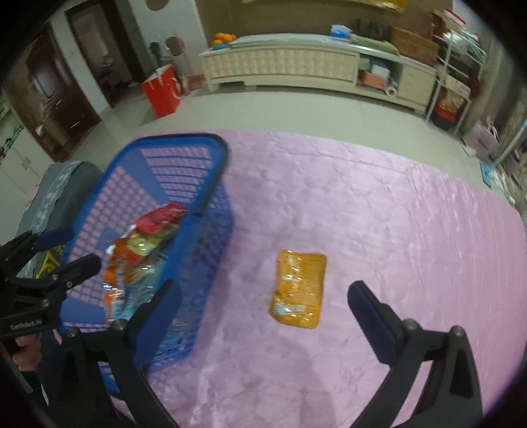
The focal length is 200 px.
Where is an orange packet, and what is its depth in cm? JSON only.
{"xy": [298, 290], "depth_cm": 21.8}
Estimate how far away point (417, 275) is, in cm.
20.4
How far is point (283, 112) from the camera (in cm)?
107.7
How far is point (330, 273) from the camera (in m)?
0.23
